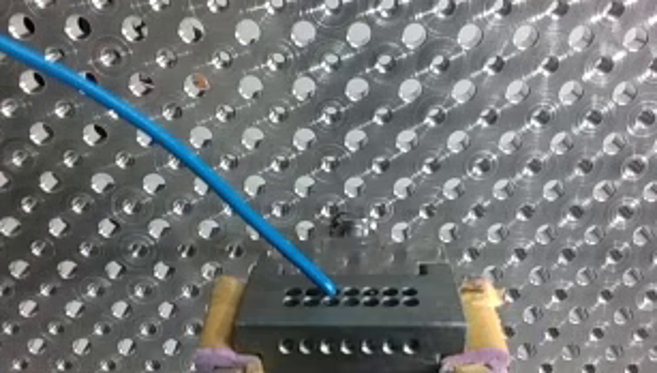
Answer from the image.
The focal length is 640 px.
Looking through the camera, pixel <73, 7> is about 9.1 in away.
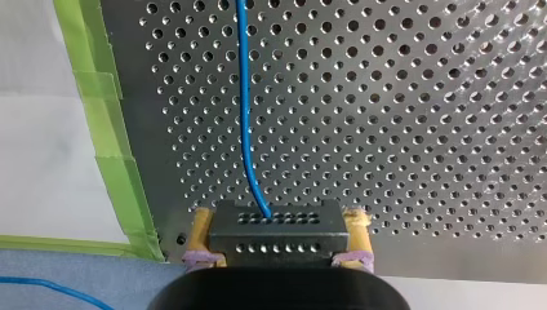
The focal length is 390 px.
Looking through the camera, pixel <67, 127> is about 15.5 in away.
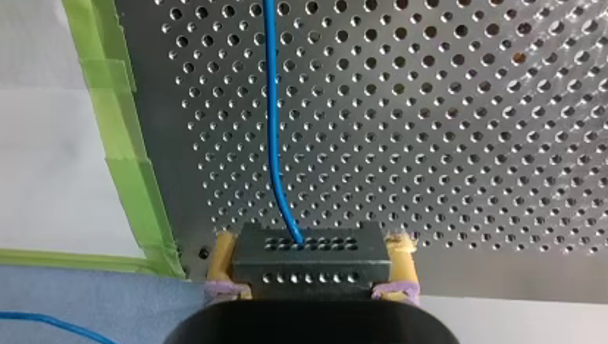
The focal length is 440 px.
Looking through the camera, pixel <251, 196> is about 15.9 in away.
